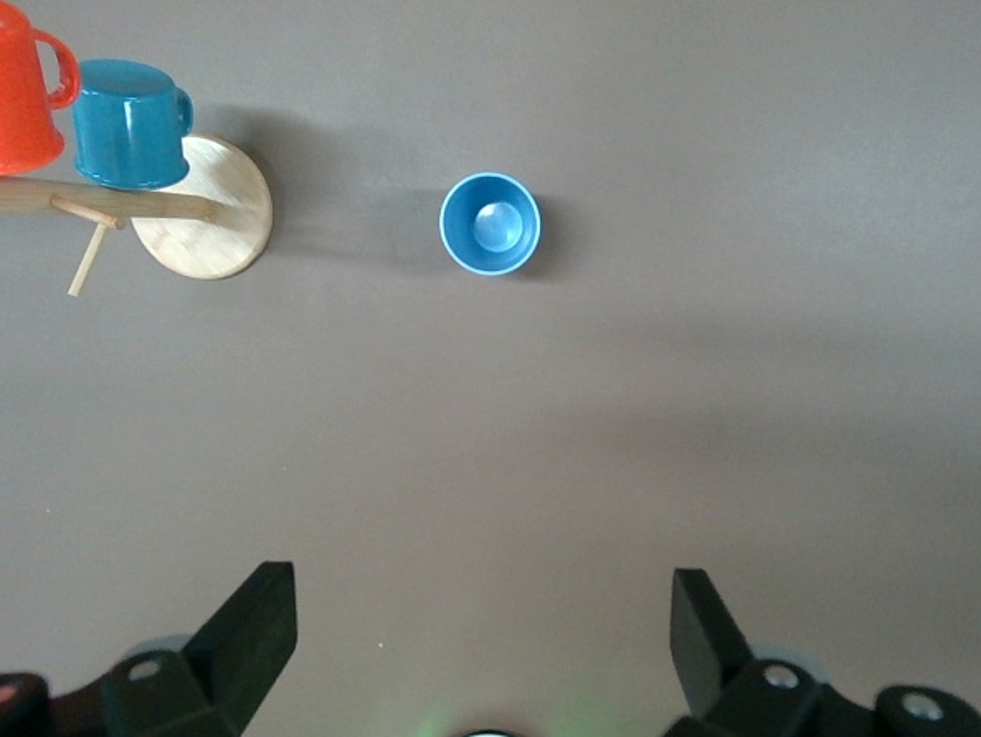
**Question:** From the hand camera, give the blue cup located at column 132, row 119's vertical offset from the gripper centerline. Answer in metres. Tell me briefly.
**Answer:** Shift 0.204 m up to line up.

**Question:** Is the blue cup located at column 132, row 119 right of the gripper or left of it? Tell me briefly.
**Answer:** It's left for the blue cup located at column 132, row 119.

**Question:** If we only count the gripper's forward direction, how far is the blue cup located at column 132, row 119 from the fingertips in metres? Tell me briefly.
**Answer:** About 0.290 m along the axis.

